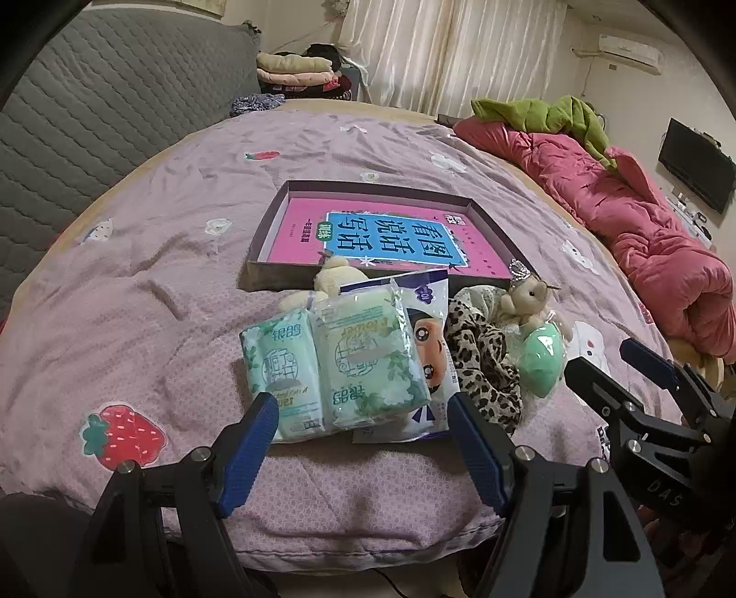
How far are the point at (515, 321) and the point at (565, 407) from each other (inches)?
~3.8 in
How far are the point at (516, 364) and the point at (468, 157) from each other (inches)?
~27.5 in
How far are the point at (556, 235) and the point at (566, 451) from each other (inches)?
~18.0 in
